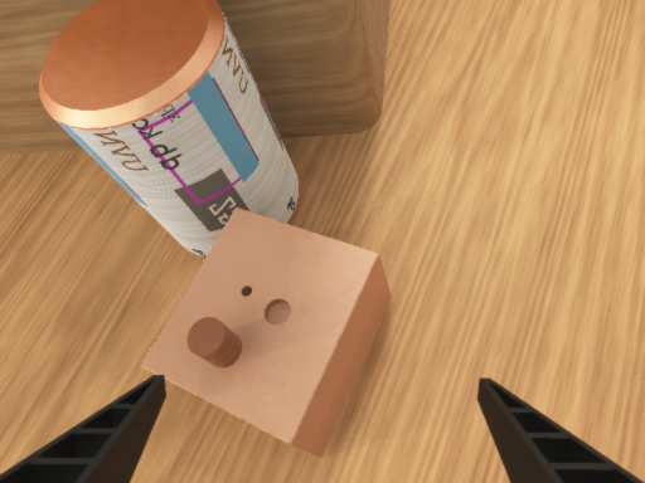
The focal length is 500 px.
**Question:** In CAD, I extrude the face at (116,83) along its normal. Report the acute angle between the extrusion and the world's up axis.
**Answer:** 0 degrees

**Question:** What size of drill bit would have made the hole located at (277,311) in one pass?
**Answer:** 10 mm

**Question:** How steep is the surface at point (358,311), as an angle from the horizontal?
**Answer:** 88 degrees

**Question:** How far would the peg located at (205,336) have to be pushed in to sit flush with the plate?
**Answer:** 17 mm

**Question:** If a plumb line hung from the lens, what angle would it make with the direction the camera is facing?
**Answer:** 31 degrees

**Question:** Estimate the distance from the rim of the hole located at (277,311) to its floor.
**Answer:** 4 mm

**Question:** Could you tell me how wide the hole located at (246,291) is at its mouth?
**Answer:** 5 mm

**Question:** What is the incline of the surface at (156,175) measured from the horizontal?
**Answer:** 90 degrees

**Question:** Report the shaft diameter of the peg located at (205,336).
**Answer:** 14 mm

